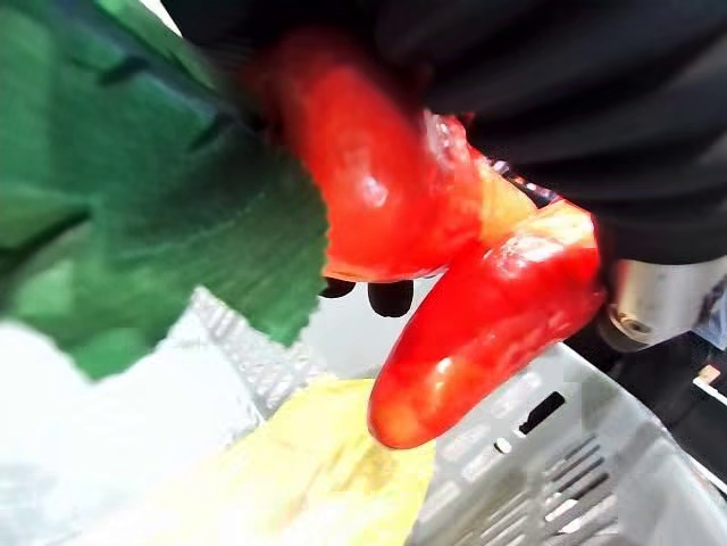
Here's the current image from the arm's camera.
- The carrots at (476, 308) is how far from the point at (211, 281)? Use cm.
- As the crow flies, the point at (211, 281) to the carrots at (476, 308) is 7.8 centimetres.
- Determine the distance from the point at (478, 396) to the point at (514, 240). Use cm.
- The point at (514, 240) lies at a distance from the point at (478, 396) of about 5.4 centimetres.
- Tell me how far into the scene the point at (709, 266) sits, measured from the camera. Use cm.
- Along the camera's viewing axis, the point at (709, 266) is 9.3 centimetres out.
